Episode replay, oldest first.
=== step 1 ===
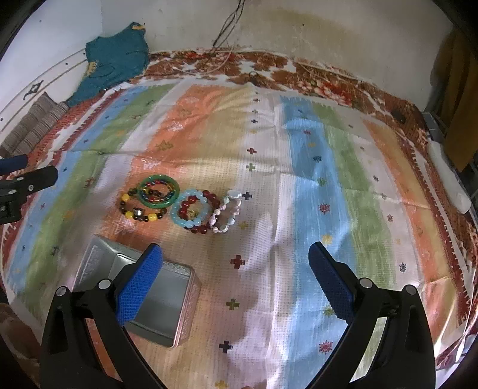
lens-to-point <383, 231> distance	0.284 m
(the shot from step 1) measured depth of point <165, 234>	0.259 m
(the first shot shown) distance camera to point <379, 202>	0.326 m
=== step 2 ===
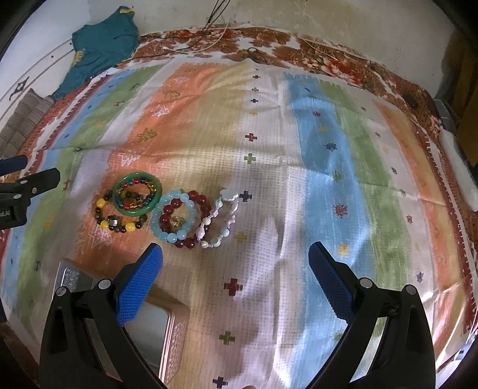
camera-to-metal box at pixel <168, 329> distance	0.104 m
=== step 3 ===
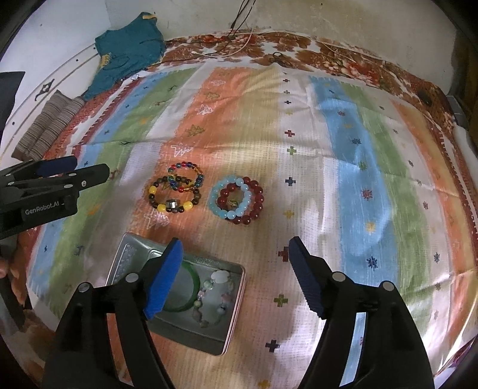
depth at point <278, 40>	0.593 m
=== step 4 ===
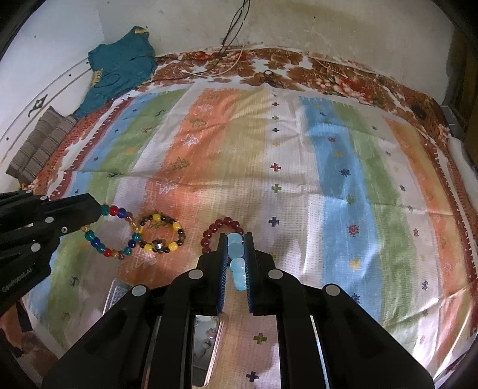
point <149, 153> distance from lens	0.372 m
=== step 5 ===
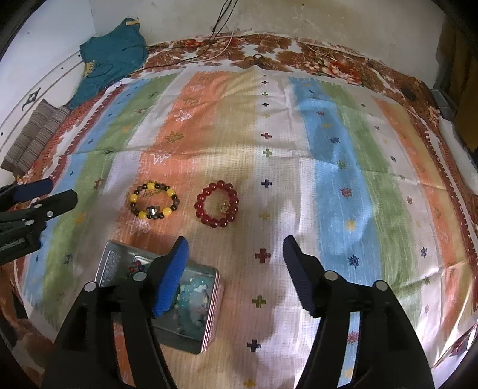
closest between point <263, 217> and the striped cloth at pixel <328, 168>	point <263, 217>
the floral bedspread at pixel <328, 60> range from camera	0.560 m
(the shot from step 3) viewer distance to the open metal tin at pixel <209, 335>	0.171 m
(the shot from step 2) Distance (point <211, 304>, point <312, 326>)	0.119 m
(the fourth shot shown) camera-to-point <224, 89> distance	0.527 m
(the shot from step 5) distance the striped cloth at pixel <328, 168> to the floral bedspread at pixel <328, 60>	0.639 m
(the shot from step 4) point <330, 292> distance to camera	0.063 m
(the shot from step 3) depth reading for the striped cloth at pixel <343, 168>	0.279 m
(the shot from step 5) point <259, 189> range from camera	0.282 m
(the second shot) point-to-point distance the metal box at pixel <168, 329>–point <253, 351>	0.095 m
